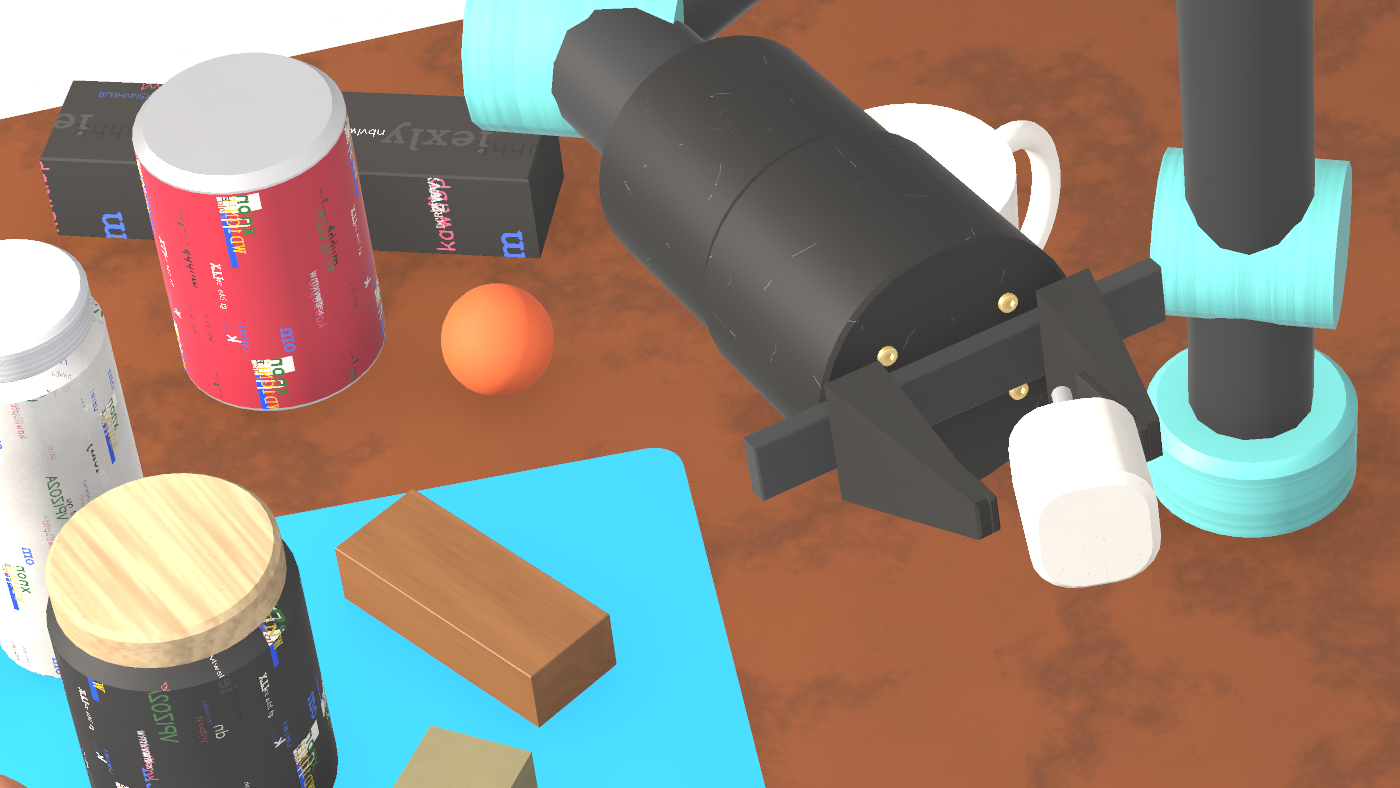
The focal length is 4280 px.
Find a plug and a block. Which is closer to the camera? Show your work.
Plug: at (1084, 491), depth: about 97.5 cm
Block: at (476, 607), depth: about 140.5 cm
Compare the depths: 97.5 < 140.5
Closer: plug
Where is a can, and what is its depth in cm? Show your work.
Position in the image: (261, 230)
Opposite edges: (224, 56), (301, 406)
Span in the image = sqrt((301 - 224)^2 + (406 - 56)^2) = 358 px
Physical span: about 12.6 cm
Distance = focal length * physical span / span in the image = 4280 * 12.6 / 358 = 150.6 cm
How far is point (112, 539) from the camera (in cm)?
132.2
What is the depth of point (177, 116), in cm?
147.0
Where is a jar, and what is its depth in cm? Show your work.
Position in the image: (187, 641)
Opposite edges: (59, 671), (308, 617)
Span in the image = sqrt((308 - 59)^2 + (671 - 617)^2) = 255 px
Physical span: about 7.8 cm
Distance = focal length * physical span / span in the image = 4280 * 7.8 / 255 = 130.9 cm
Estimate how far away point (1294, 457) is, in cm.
141.0
